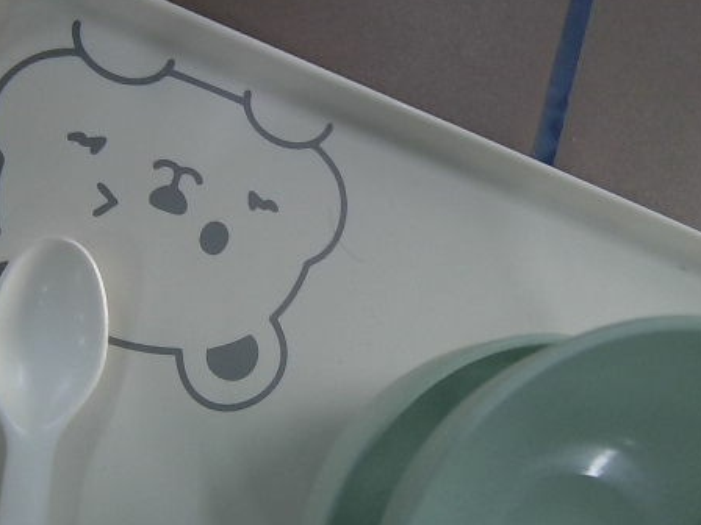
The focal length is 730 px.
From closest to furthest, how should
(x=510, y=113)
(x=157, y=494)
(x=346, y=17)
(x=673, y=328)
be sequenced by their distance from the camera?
(x=673, y=328) < (x=157, y=494) < (x=346, y=17) < (x=510, y=113)

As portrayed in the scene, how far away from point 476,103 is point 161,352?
0.460 feet

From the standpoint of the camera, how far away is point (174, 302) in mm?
219

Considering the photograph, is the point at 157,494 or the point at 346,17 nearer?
the point at 157,494

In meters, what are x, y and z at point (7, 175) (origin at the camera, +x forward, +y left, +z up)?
(0.202, 0.098, 0.025)

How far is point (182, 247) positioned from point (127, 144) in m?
0.035

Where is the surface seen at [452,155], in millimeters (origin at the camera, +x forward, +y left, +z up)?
(255, -35, 37)

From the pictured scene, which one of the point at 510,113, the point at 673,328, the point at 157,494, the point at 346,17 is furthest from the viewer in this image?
the point at 510,113

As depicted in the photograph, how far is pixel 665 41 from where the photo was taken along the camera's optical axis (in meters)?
0.298

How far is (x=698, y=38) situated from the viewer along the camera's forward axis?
30.4 cm

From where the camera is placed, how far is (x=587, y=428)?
0.659ft

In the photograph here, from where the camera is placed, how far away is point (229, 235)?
0.226 meters

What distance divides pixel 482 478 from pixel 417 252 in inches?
3.25

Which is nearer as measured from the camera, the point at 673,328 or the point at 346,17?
the point at 673,328

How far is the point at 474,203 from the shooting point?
0.259m

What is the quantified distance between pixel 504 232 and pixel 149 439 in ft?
0.460

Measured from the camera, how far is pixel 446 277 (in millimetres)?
254

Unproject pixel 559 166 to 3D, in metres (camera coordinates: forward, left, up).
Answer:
(0.276, -0.078, 0.036)

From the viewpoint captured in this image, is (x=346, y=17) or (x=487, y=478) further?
(x=346, y=17)

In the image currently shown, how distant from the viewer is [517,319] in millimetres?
264

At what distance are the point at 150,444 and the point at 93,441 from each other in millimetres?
17

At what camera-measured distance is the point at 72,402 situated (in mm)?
199
